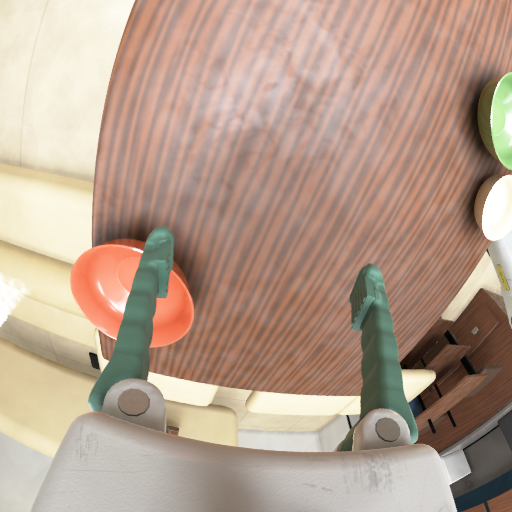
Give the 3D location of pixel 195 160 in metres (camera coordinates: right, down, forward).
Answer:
(-0.072, -0.114, 0.299)

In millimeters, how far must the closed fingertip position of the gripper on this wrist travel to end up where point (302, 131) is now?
194

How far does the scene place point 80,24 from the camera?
639 millimetres

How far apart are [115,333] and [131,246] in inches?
6.91

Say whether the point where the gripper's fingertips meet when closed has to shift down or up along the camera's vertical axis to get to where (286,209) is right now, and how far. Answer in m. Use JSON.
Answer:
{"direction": "up", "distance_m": 0.067}

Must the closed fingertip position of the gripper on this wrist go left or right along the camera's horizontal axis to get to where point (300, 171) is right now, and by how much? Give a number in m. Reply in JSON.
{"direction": "right", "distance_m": 0.048}

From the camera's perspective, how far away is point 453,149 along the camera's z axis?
0.29 m

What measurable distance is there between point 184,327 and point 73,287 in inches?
6.78

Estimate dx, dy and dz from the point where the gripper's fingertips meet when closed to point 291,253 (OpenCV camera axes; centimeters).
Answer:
(4.3, -1.0, 19.8)

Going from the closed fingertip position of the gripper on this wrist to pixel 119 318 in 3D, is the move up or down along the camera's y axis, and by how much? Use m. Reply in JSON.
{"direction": "down", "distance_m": 0.095}

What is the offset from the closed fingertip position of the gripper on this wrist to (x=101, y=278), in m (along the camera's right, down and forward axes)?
(-0.244, 0.028, 0.183)

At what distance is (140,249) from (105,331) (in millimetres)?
176

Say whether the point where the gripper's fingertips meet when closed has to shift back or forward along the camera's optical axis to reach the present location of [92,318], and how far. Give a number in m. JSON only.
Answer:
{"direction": "forward", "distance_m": 0.171}

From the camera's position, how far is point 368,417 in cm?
6.7

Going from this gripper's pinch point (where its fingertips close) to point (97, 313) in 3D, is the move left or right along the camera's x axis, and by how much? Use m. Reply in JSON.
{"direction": "left", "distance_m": 0.254}

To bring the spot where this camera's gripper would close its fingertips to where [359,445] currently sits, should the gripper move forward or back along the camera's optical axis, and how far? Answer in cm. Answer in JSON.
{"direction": "back", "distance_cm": 11.6}

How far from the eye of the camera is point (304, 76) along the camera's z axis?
0.25m

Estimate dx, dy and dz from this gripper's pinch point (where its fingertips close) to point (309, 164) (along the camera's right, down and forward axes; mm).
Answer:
(59, -119, 132)

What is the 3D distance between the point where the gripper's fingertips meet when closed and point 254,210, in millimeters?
174

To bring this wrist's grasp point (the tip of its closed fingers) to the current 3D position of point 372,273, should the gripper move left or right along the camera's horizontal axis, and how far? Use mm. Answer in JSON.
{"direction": "right", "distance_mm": 68}
